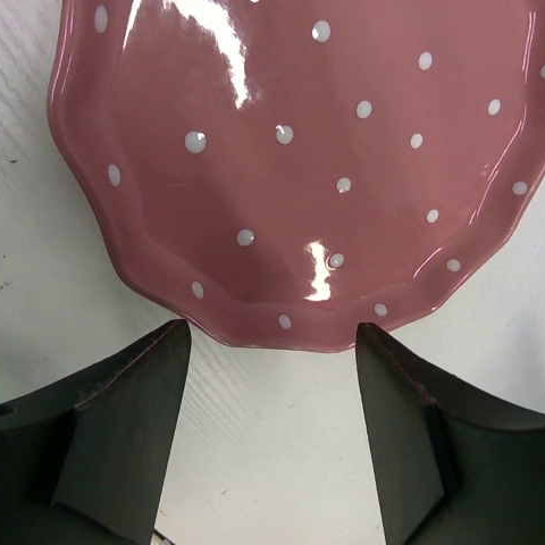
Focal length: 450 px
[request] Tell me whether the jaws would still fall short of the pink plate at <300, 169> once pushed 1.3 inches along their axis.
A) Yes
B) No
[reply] A)
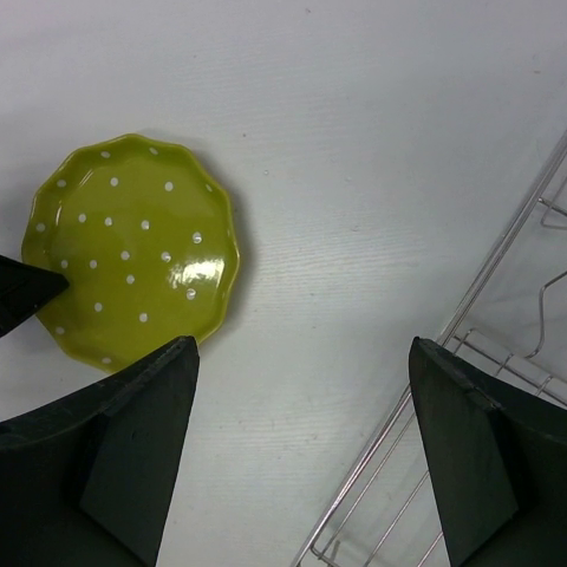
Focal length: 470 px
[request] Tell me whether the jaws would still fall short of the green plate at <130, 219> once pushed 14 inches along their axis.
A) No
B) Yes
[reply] A)
